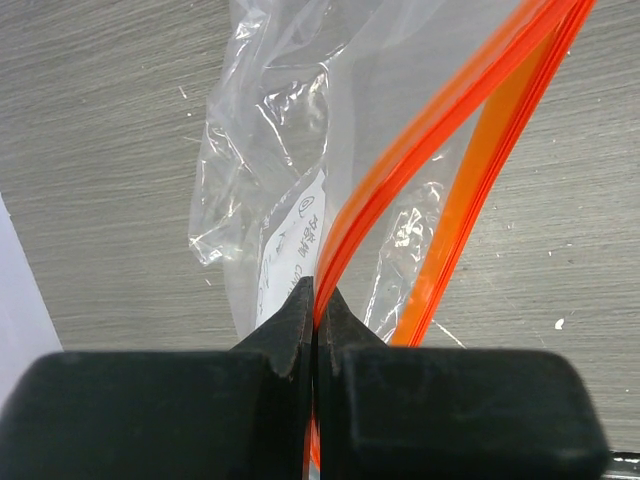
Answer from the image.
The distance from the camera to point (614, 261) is 26.7 centimeters.
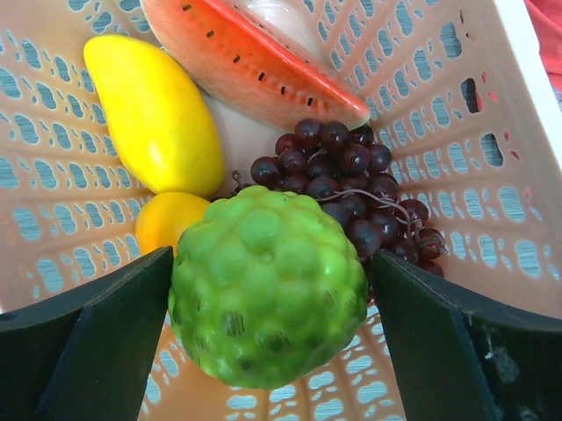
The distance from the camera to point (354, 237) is 16.5 centimeters.
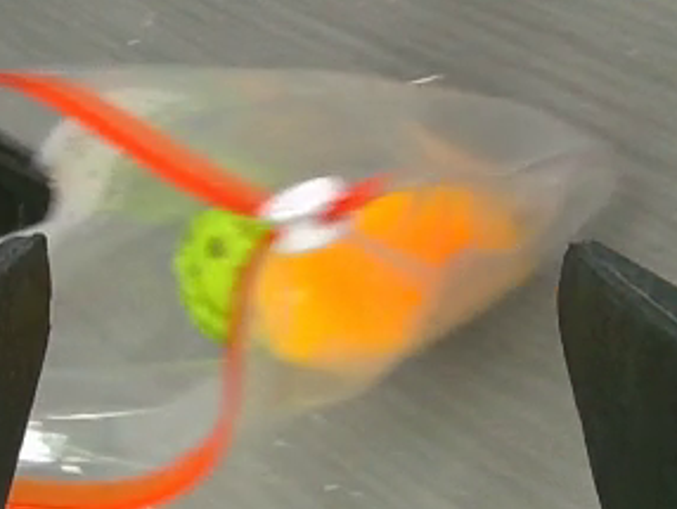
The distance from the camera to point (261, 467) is 47.9 centimeters.
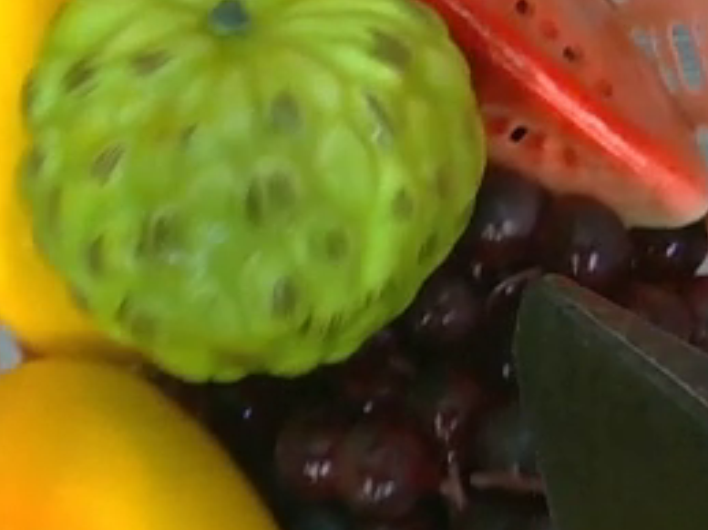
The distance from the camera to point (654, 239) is 22.3 centimeters.
